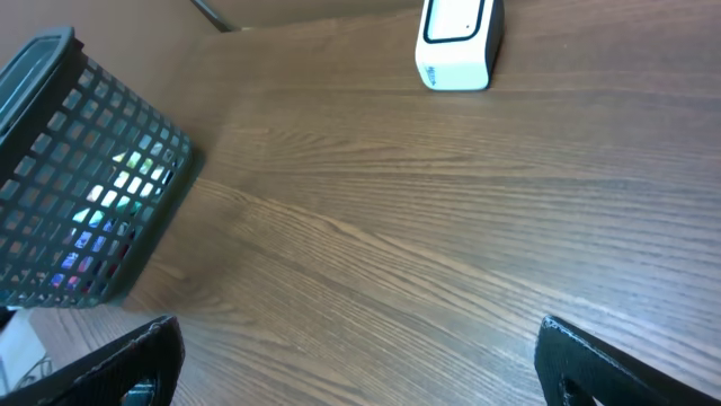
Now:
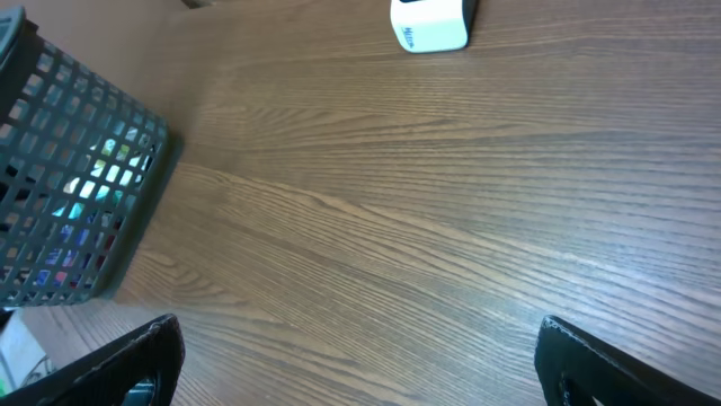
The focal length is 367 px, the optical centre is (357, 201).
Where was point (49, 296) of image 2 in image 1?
[61, 298]
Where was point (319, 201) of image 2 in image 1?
[334, 226]
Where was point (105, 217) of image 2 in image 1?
[122, 226]
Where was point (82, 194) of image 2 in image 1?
[104, 203]
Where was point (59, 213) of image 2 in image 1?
[79, 219]
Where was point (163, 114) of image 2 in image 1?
[188, 131]
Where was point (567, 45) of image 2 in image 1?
[584, 94]
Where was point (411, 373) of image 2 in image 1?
out of view
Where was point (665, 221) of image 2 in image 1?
[678, 273]
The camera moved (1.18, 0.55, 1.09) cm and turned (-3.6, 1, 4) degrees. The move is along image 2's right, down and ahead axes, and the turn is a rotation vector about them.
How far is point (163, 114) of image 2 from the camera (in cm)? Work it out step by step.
Match in image 1: (188, 131)
Lens distortion: small
Corrected for the turn = (188, 131) rotated by (3.6, -1, -4) degrees = (172, 119)
Disparity in x = 172 - 163 = 9 px, too small to triangulate
Depth by eye ≈ 77.5 cm
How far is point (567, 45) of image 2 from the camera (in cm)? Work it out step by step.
Match in image 1: (584, 94)
Lens distortion: small
Corrected for the turn = (584, 94) rotated by (3.6, -1, -4) degrees = (571, 54)
Disparity in y = 54 - 45 = 9 px, too small to triangulate
Depth by eye ≈ 37.8 cm
